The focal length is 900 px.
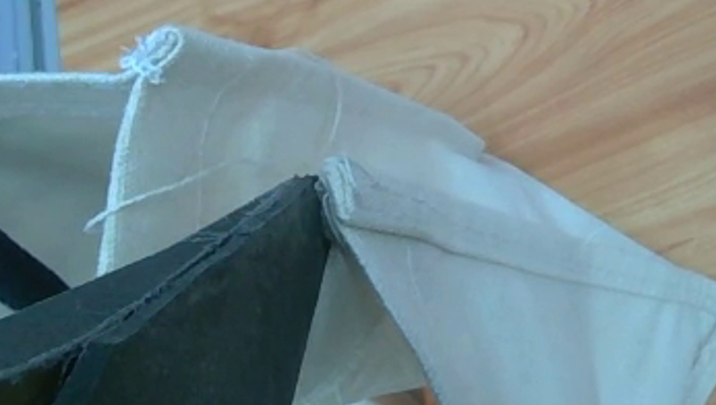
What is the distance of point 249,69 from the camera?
0.581 feet

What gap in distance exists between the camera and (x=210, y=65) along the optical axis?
168mm

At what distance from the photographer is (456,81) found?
0.428 meters

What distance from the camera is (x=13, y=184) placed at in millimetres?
207

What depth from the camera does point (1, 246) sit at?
0.722ft

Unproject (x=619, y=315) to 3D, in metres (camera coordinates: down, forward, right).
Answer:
(0.042, 0.323, 0.095)

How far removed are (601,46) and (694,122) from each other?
5.9 cm

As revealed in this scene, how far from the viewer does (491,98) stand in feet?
1.371

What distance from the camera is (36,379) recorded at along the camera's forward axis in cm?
8.0

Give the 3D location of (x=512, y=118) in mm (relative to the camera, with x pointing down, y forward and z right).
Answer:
(-38, 411, 71)

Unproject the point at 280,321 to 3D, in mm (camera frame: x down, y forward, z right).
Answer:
(16, 134, -10)

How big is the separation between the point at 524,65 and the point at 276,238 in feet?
1.007

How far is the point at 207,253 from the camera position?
0.378 ft

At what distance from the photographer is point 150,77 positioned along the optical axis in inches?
6.35

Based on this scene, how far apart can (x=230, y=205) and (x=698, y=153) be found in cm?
25.6

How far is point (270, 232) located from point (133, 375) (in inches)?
1.50
